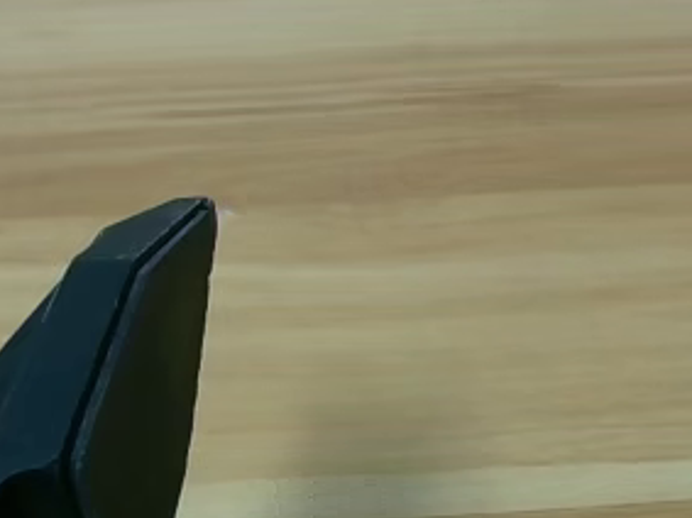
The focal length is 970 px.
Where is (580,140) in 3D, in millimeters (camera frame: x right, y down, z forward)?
(57, -29, 230)

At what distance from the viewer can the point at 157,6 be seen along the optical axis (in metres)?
0.29

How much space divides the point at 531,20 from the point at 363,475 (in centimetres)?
15.9

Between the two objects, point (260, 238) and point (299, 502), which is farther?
point (260, 238)

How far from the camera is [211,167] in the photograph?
22.8 centimetres

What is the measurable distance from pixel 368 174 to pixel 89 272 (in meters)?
0.13

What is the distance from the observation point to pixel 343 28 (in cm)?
27.4

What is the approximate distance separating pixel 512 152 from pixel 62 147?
0.359 feet

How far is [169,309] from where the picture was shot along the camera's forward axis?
4.32 inches

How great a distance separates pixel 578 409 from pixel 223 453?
63mm

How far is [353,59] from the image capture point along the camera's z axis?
26.1 centimetres

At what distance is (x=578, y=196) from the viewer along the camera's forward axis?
0.703 feet

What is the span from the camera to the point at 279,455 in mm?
169

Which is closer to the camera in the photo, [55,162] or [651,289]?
[651,289]

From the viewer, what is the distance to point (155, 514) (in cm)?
10.4

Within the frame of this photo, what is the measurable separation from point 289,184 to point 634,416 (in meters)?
0.09

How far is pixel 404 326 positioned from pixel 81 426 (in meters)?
0.11

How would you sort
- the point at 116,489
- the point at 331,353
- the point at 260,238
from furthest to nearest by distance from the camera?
the point at 260,238, the point at 331,353, the point at 116,489

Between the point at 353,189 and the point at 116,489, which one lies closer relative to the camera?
the point at 116,489

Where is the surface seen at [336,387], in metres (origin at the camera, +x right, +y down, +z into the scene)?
(-0.002, 0.023, 0.179)

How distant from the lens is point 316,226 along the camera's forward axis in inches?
8.33

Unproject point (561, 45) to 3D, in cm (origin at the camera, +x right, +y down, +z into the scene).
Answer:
(6.0, -6.0, 26.2)

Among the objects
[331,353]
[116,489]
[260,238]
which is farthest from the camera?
[260,238]
